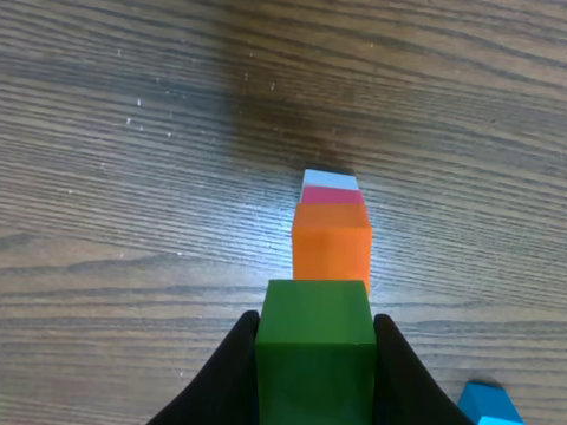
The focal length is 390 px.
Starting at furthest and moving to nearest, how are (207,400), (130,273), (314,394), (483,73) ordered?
(130,273)
(483,73)
(314,394)
(207,400)

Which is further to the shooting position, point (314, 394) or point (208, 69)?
point (208, 69)

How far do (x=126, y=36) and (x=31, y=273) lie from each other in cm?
14.4

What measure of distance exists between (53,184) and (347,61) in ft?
0.535

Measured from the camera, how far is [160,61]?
0.187 m

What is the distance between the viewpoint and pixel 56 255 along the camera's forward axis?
0.739 feet

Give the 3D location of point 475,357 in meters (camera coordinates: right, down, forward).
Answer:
(0.116, 0.087, 0.223)

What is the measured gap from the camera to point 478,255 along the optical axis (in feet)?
0.664

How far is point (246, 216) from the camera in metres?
0.207

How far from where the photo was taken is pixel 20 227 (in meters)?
0.221

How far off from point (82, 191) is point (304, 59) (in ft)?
0.438

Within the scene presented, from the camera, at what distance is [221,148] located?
197 mm

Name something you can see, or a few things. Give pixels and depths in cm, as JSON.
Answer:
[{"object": "green cube", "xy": [315, 337], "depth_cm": 8.5}, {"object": "pale blue cube", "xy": [330, 178], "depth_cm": 18.2}, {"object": "orange cube", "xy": [333, 250], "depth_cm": 12.6}]

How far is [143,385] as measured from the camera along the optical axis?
25.1cm

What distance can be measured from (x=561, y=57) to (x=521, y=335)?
6.02 inches

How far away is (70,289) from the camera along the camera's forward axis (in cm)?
23.2

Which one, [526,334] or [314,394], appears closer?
[314,394]

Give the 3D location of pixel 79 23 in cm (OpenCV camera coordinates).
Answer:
(-9.3, -8.7, 18.5)
